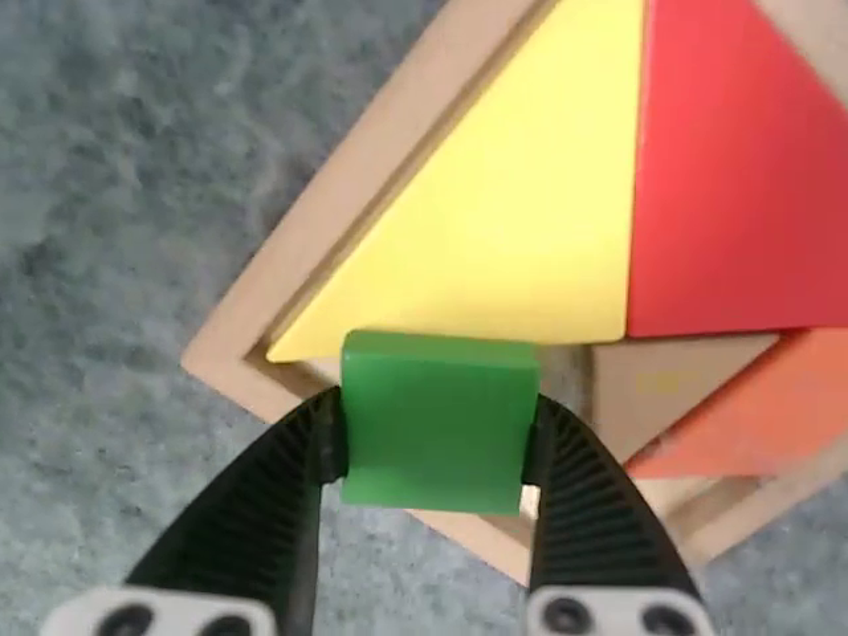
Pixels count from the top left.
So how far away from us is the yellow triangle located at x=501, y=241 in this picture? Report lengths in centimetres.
Close to 10.5 cm.
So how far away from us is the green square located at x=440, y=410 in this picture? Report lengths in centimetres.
Close to 11.0 cm.
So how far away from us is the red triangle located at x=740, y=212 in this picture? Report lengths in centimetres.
Close to 10.1 cm.
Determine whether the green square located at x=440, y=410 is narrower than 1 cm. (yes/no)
No.
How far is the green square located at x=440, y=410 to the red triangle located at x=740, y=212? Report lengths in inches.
Approximately 2.4 in.
